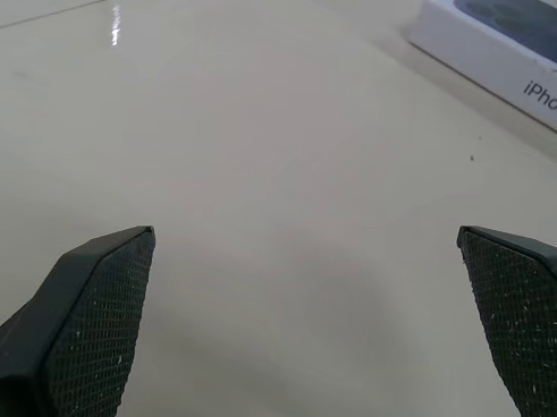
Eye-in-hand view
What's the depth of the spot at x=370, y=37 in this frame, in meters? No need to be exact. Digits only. 0.26
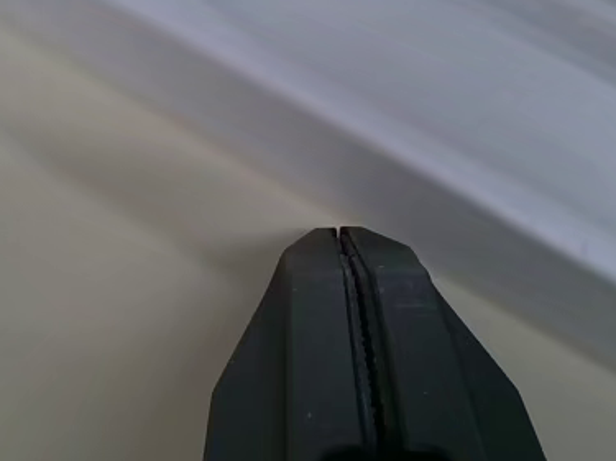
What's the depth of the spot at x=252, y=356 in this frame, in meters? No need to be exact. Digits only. 0.07
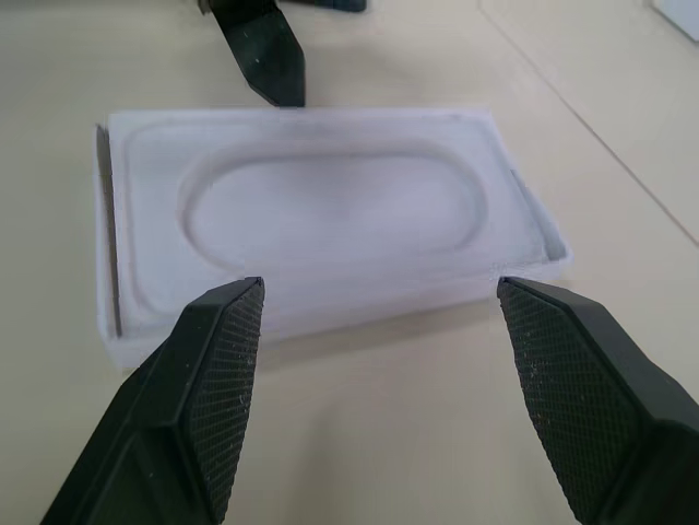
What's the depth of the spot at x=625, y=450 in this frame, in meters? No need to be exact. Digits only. 0.06
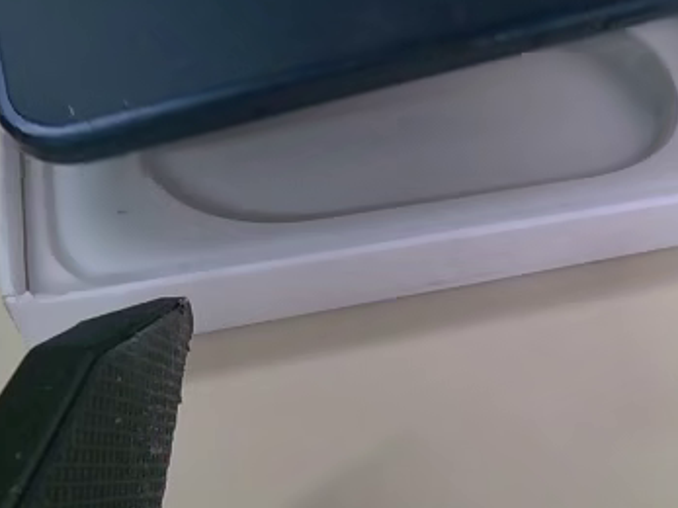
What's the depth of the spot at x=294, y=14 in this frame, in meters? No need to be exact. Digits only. 0.14
